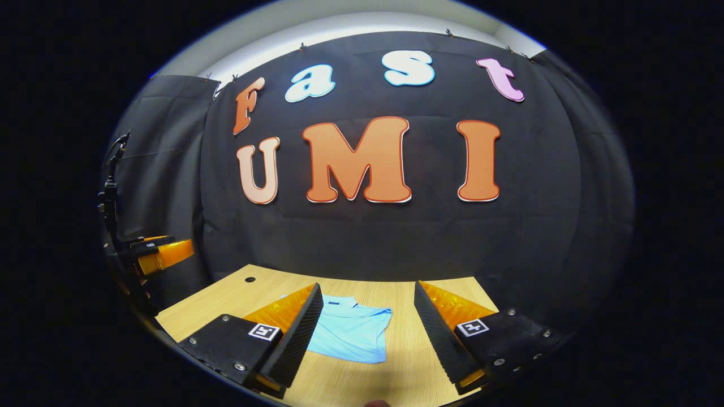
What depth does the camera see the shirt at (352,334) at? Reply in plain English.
The shirt at (352,334) appears at a camera distance of 35.4 centimetres.

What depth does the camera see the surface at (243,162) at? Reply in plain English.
The surface at (243,162) appears at a camera distance of 65.1 centimetres.

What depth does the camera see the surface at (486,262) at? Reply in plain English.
The surface at (486,262) appears at a camera distance of 54.6 centimetres.

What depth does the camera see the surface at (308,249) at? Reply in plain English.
The surface at (308,249) appears at a camera distance of 66.9 centimetres.

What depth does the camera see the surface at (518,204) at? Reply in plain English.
The surface at (518,204) appears at a camera distance of 46.1 centimetres.

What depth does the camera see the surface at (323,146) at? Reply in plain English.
The surface at (323,146) appears at a camera distance of 56.0 centimetres.

